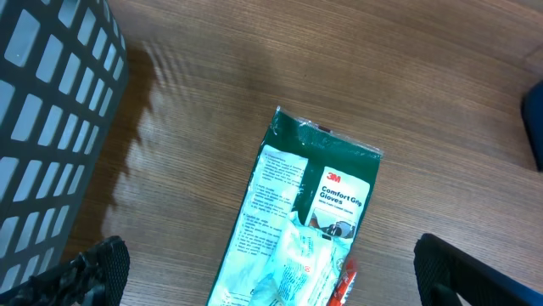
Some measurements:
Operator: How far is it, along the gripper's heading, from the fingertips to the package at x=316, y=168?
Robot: 19.4 centimetres in the pointing direction.
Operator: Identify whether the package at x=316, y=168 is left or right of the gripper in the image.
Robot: Right, that's it.
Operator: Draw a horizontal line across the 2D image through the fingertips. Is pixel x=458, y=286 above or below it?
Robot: Pixel x=458, y=286 appears below the fingertips in the 2D image.
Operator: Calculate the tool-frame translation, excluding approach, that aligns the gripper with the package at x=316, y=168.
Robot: It's 4.8 centimetres to the right and 7.6 centimetres down.
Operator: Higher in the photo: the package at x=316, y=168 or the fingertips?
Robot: The package at x=316, y=168 is higher in the photo.
